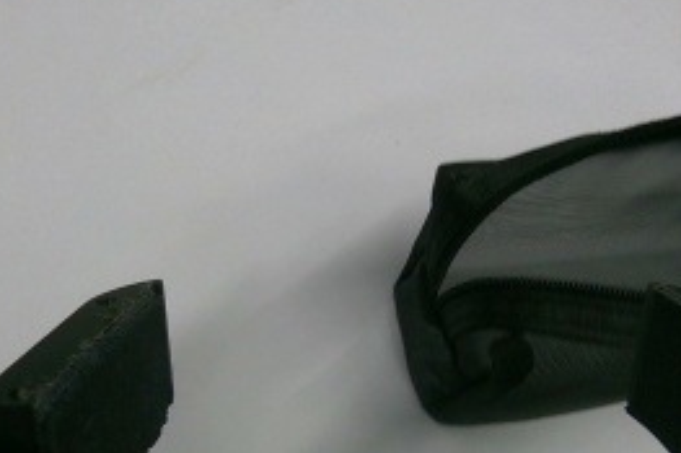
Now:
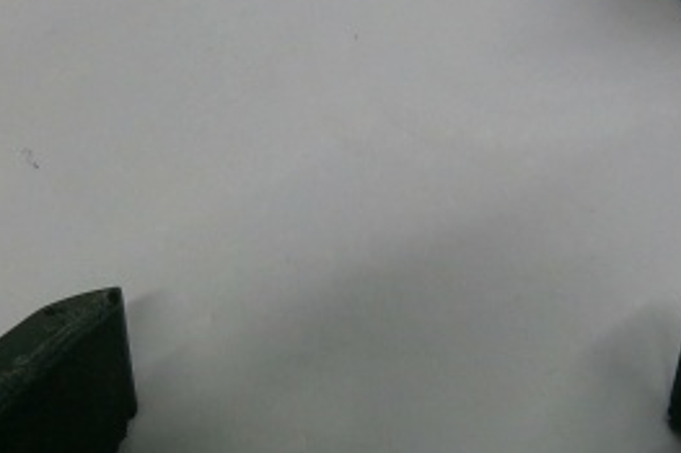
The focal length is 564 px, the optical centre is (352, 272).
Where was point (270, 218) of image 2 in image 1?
out of view
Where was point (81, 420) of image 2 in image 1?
on the gripper
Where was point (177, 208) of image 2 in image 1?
out of view
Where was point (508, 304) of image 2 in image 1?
out of view
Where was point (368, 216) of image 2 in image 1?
out of view
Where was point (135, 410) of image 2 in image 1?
on the gripper
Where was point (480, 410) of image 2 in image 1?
out of view
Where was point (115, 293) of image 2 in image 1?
on the gripper
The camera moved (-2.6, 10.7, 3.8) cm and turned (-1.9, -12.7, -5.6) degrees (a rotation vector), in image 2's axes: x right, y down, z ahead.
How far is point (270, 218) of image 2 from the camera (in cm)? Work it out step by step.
Match in image 1: out of view, so can't triangulate
Depth by eye ≈ 11.7 cm
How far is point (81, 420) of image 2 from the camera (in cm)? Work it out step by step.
Match in image 1: it moves with the camera, so can't triangulate
Depth by eye ≈ 7.3 cm
